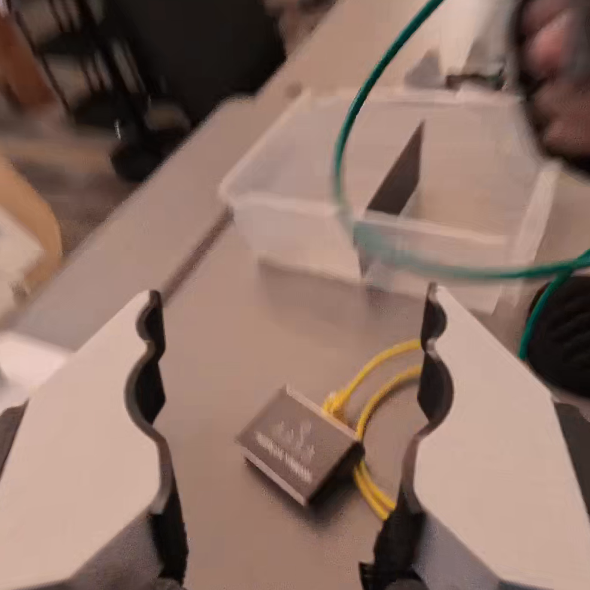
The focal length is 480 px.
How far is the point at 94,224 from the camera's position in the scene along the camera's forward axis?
6.535 feet

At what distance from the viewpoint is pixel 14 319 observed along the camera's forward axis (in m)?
0.571

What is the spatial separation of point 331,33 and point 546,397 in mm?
1146

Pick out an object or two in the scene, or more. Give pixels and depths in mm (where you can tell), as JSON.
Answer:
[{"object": "green ethernet cord", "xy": [367, 91]}, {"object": "small dark switch", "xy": [298, 452], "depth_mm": 356}, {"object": "clear plastic bin", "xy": [389, 192]}, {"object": "grey table", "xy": [271, 557], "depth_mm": 337}]

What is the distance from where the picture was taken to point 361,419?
1.293 ft

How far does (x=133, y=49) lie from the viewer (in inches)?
95.69

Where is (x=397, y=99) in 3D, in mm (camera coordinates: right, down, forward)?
(115, -217, 561)

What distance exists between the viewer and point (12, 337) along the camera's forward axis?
543 millimetres

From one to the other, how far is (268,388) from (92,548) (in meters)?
0.382

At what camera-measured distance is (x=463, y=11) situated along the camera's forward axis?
3.356 ft

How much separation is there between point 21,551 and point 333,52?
1.087 meters

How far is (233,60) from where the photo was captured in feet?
3.546

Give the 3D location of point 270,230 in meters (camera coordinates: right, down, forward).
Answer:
(-0.026, -0.065, 0.507)

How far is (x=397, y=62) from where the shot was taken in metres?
0.925
